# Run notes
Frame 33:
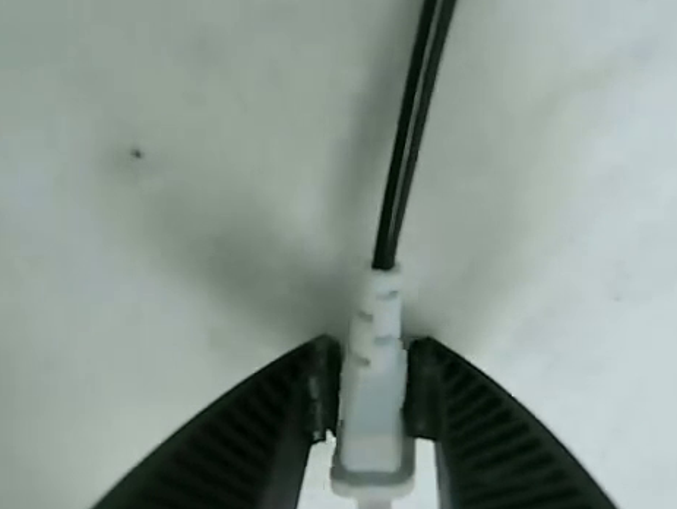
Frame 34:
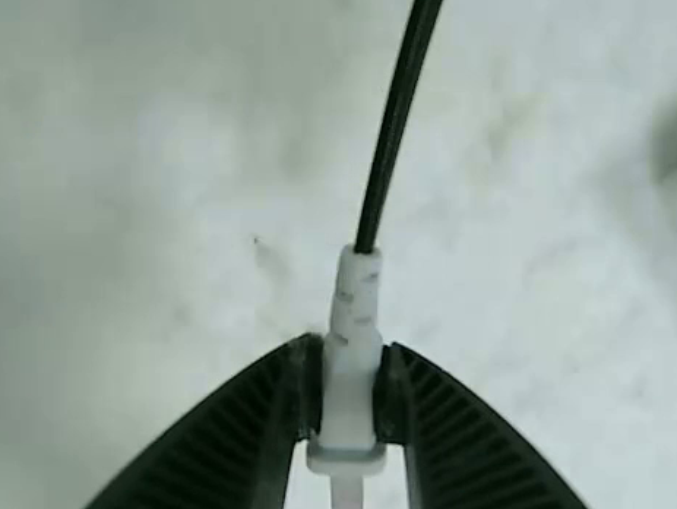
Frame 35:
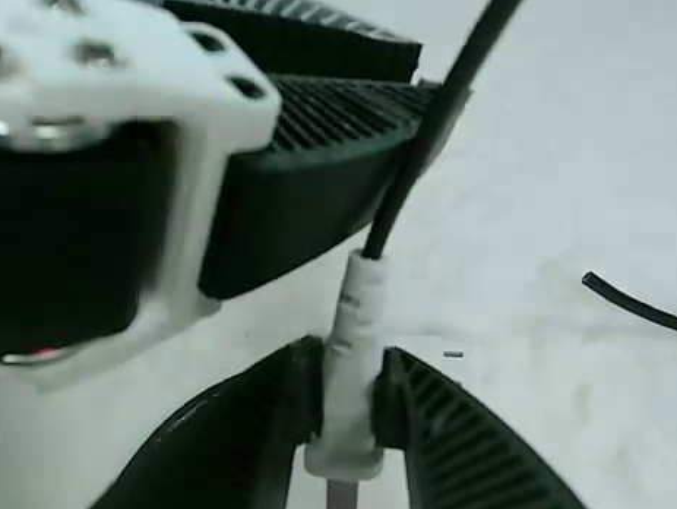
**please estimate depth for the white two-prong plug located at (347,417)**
12.8 centimetres

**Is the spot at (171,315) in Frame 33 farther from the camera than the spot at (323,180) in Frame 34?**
no

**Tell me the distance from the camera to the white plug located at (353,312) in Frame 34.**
12.4 centimetres

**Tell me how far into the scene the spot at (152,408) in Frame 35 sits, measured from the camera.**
26.5 centimetres

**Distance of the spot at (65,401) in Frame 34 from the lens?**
20.3 centimetres

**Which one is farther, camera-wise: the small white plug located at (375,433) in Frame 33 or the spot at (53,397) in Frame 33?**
the spot at (53,397) in Frame 33

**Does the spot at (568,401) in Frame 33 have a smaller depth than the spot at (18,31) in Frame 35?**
no

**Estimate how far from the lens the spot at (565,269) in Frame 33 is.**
11.2 centimetres

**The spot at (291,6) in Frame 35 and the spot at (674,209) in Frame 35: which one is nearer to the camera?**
the spot at (291,6) in Frame 35

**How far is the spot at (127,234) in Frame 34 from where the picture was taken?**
19.2 centimetres

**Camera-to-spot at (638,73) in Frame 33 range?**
9.7 centimetres

